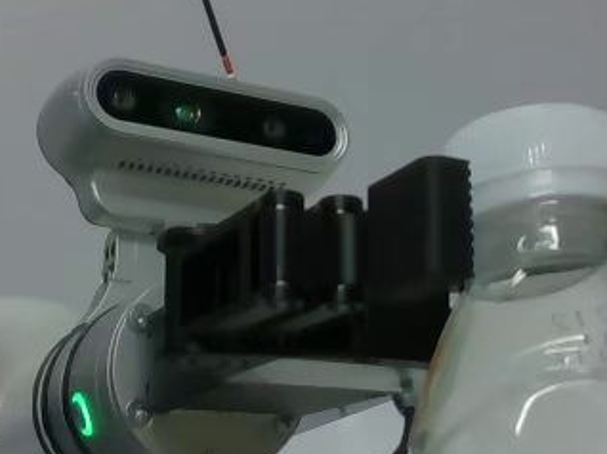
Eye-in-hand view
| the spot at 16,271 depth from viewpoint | 759 mm |
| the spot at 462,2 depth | 770 mm |
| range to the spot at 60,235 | 763 mm |
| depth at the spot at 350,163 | 784 mm |
